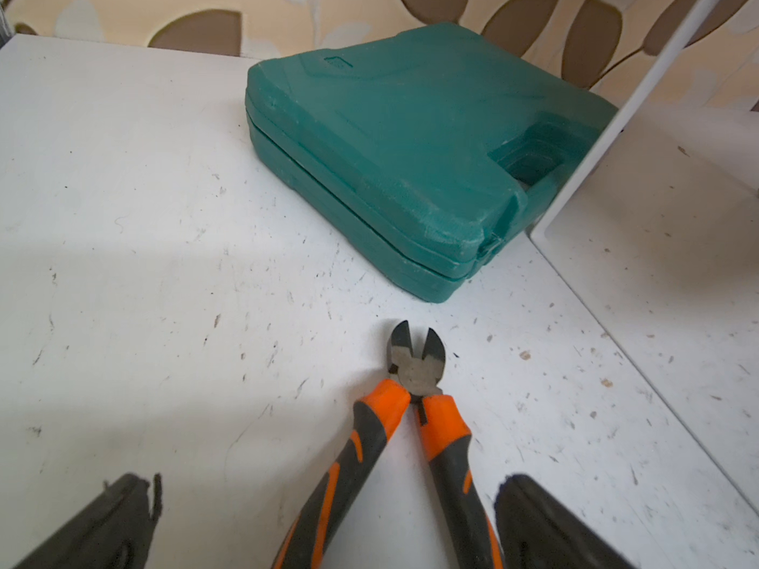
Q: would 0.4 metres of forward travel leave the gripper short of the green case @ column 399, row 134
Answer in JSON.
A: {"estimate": false}
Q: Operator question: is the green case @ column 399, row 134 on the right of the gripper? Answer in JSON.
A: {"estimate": true}
